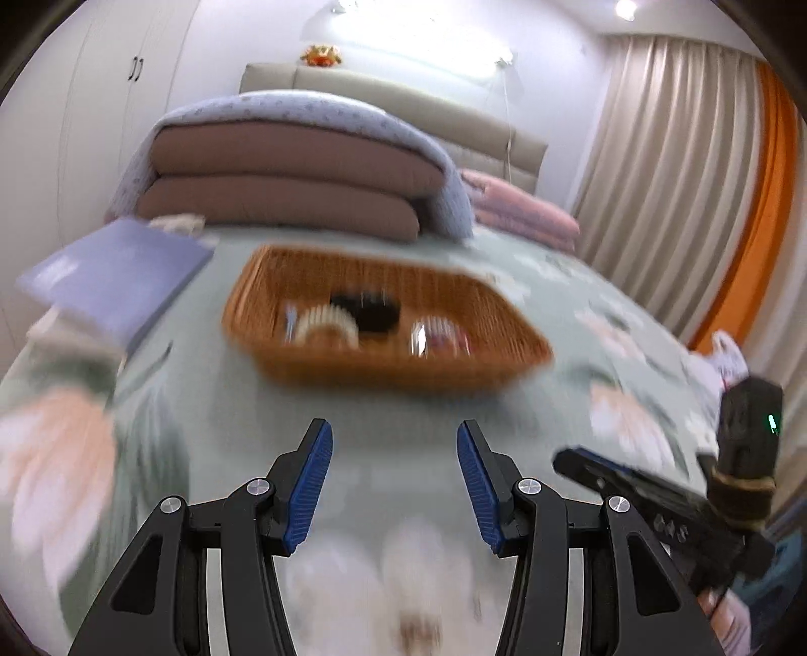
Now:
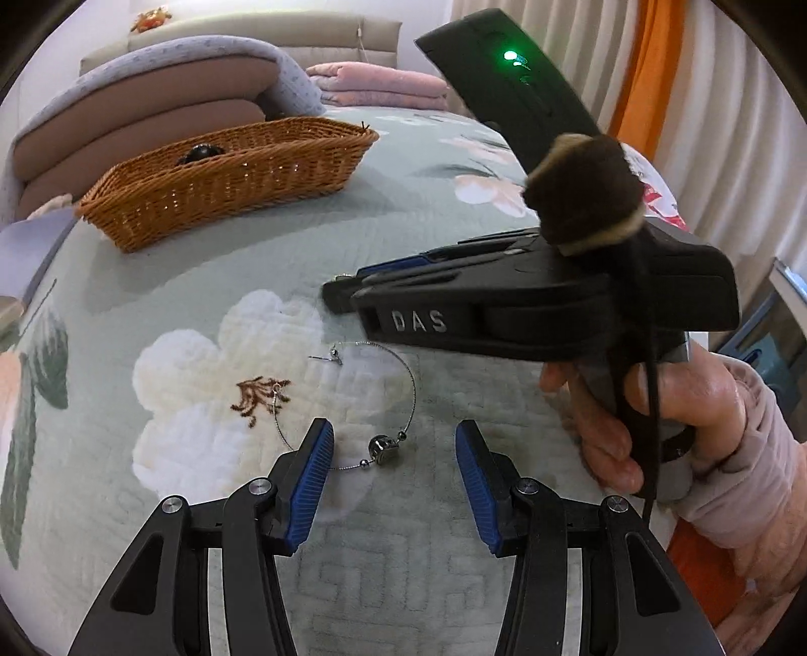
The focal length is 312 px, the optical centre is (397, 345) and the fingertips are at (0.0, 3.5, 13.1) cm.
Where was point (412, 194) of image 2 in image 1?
[557, 414]
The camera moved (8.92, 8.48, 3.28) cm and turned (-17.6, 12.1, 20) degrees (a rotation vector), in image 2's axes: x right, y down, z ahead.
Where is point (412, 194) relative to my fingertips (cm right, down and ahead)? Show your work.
Same point in image 1: (557, 414)
Lens distortion: too large to triangulate
Depth by eye ≈ 30.2 cm
Right of the camera ≈ 1.6 cm
Down from the camera ≈ -16.0 cm
Offset = (right, down, depth) - fingertips = (1.6, -16.0, 30.2) - (0.0, 3.5, 13.1) = (1.6, -19.5, 17.1) cm
Between the fingers? no
